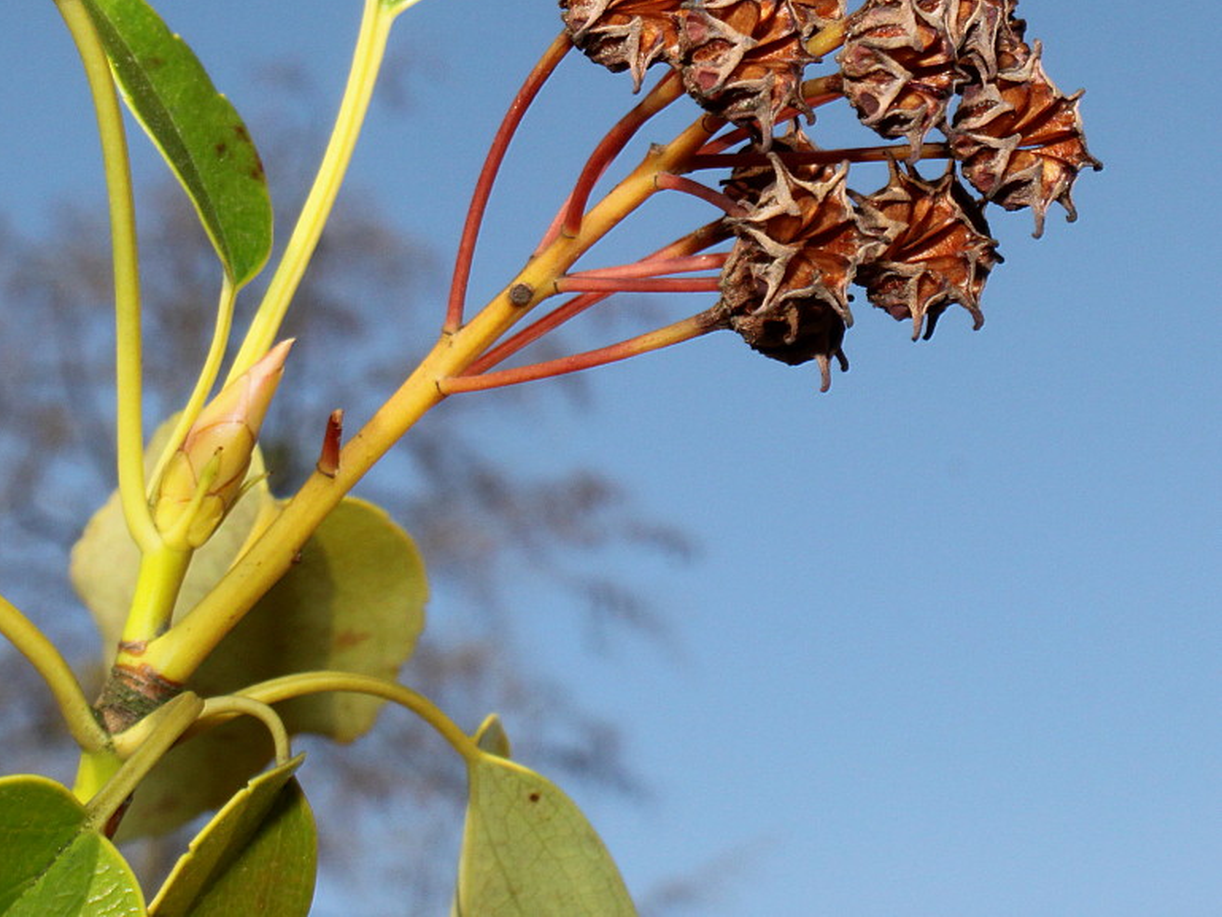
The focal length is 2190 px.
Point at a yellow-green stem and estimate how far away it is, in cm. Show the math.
Position in the image: (396, 423)
Edge pixels: (153, 666), (701, 118)
Span in the image = √((701 - 153)² + (666 - 118)²) = 775 px
Real span ≈ 5.2 cm
Distance = focal length × real span / span in the image = 2190 × 5.2 / 775 = 14.7 cm
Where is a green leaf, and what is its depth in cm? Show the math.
Position in the image: (270, 641)
Edge pixels: (121, 825), (410, 539)
Span in the image = √((410 - 121)² + (825 - 539)²) = 407 px
Real span ≈ 3.4 cm
Distance = focal length × real span / span in the image = 2190 × 3.4 / 407 = 18.3 cm
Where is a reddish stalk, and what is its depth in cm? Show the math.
Position in the image: (490, 177)
Edge pixels: (442, 326), (563, 30)
Span in the image = √((563 - 442)² + (326 - 30)²) = 320 px
Real span ≈ 2.2 cm
Distance = focal length × real span / span in the image = 2190 × 2.2 / 320 = 15.1 cm
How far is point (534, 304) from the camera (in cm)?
14.7
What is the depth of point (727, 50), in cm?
13.6
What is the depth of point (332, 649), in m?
0.185
